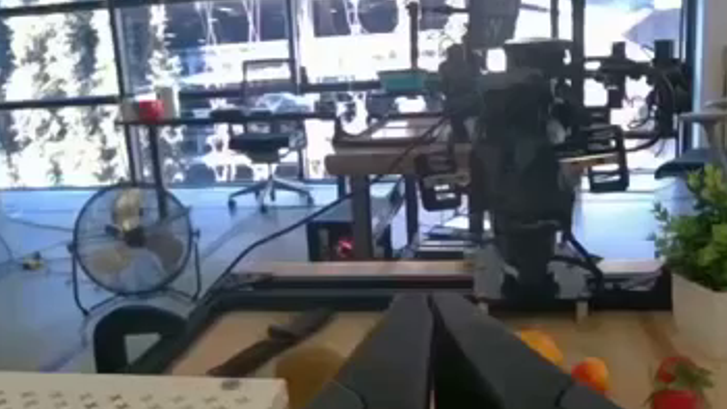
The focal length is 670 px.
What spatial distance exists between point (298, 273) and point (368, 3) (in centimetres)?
400.3

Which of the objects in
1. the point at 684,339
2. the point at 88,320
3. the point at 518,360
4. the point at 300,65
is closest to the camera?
the point at 518,360

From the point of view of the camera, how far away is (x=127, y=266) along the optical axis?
3.372m

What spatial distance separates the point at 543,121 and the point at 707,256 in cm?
18.4

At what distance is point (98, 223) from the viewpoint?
133.49 inches

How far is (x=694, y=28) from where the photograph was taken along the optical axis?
14.226ft

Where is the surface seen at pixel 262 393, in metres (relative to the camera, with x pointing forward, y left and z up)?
(0.306, 0.046, -0.086)

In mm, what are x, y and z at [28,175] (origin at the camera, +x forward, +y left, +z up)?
(5074, 2516, 218)

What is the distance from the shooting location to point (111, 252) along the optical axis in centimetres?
337.5

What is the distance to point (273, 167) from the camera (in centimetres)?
465.0

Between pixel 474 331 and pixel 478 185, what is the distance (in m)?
0.537

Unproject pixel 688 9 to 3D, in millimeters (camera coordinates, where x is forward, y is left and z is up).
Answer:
(4322, -2118, 1272)

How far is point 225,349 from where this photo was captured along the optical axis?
69.3 cm

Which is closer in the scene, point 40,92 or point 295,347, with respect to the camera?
point 295,347

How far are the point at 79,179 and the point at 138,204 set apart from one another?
6.074 feet

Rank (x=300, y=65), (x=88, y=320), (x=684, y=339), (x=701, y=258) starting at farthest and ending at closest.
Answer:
1. (x=300, y=65)
2. (x=88, y=320)
3. (x=684, y=339)
4. (x=701, y=258)

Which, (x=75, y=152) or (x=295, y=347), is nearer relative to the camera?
(x=295, y=347)

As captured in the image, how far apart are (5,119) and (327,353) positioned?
5.268 metres

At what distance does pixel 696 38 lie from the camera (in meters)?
4.300

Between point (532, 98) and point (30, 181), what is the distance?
5212mm

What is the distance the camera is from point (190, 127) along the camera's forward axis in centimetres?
470.8

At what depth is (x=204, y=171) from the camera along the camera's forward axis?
4.778m

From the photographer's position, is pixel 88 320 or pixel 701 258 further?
pixel 88 320
